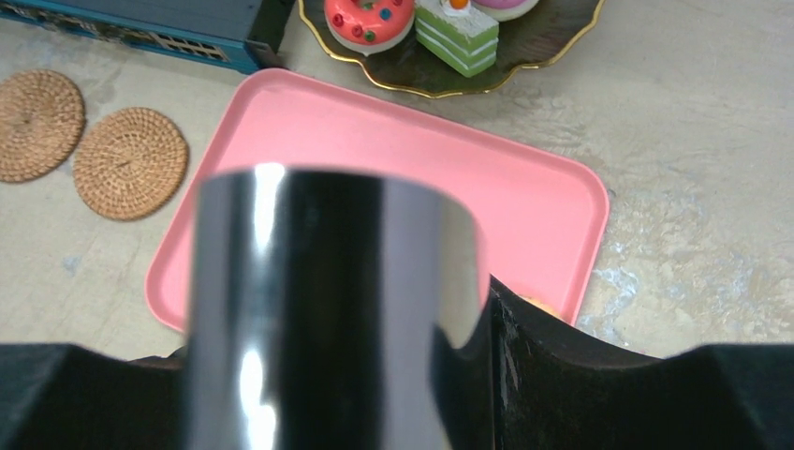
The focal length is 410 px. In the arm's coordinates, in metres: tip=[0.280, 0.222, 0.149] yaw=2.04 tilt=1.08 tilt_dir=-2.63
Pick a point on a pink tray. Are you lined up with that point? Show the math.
Pink tray: pixel (299, 122)
Going straight down, the gripper lands at: (421, 290)
Offset right in the image ≈ -0.099 m
Offset up in the image ≈ 0.137 m
Image right, in the arm's axes = (cos(yaw), sin(yaw)) = (cos(2.04), sin(2.04)) = (-0.452, 0.892)
Image up, in the arm's axes = (-sin(yaw), cos(yaw)) = (-0.892, -0.452)
Move = offset right × image right + offset up × image up = -0.099 × (-0.452, 0.892) + 0.137 × (-0.892, -0.452) = (-0.077, -0.150) m
Target = tip + move = (0.280, 0.222) + (-0.077, -0.150) = (0.203, 0.072) m
Length of the move = √((-0.077)² + (-0.150)²) = 0.169 m
Lined up (within 0.02 m)? 0.169 ≥ 0.02, so no
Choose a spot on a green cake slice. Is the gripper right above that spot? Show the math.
Green cake slice: pixel (456, 32)
Going straight down, the gripper lands at: (421, 290)
Offset right in the image ≈ 0.028 m
Offset up in the image ≈ 0.175 m
Image right, in the arm's axes = (cos(yaw), sin(yaw)) = (cos(2.04), sin(2.04)) = (-0.452, 0.892)
Image up, in the arm's axes = (-sin(yaw), cos(yaw)) = (-0.892, -0.452)
Move = offset right × image right + offset up × image up = 0.028 × (-0.452, 0.892) + 0.175 × (-0.892, -0.452) = (-0.169, -0.054) m
Target = tip + move = (0.280, 0.222) + (-0.169, -0.054) = (0.111, 0.168) m
Length of the move = √((-0.169)² + (-0.054)²) = 0.177 m
Lined up (within 0.02 m)? 0.177 ≥ 0.02, so no
